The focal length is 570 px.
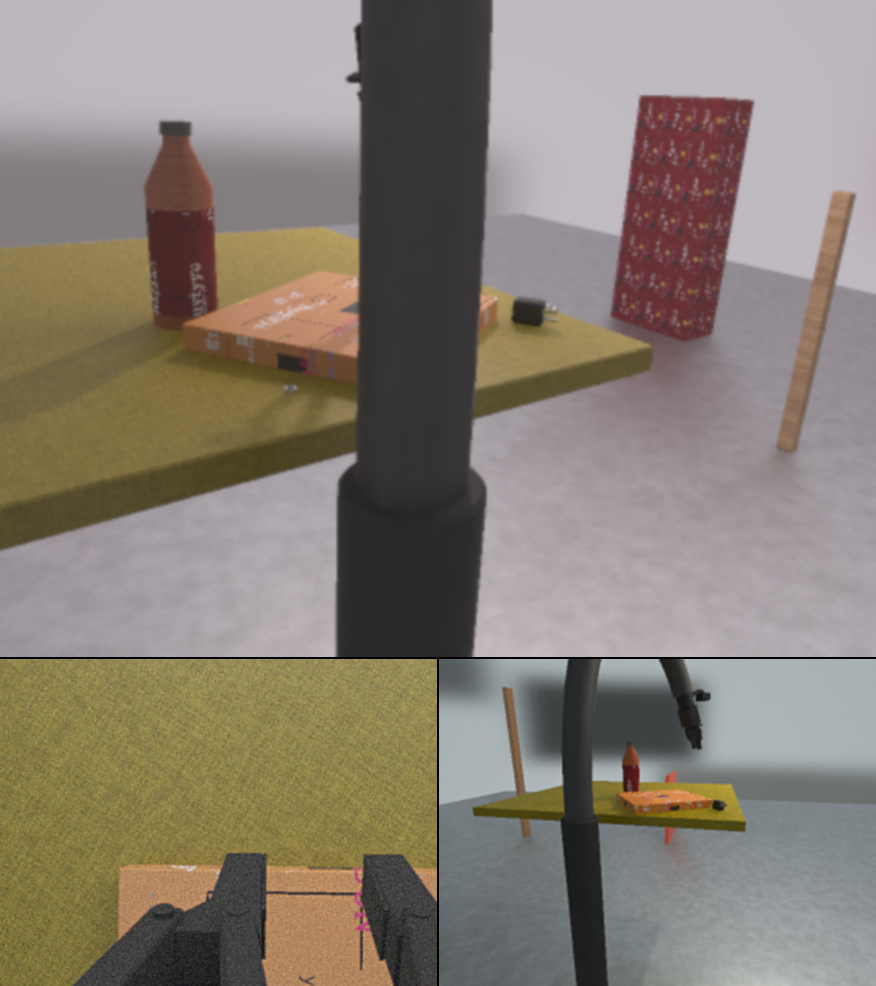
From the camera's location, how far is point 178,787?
340 millimetres

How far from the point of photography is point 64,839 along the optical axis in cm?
35.0

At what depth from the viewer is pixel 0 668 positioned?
1.159 feet

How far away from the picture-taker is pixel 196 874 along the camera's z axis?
1.028 feet

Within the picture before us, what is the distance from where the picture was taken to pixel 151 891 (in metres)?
0.32

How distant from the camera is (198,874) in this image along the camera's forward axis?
313 millimetres

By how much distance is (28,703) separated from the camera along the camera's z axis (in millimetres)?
351

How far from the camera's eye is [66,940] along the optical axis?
0.35 m

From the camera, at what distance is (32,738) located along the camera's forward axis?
35.1 cm
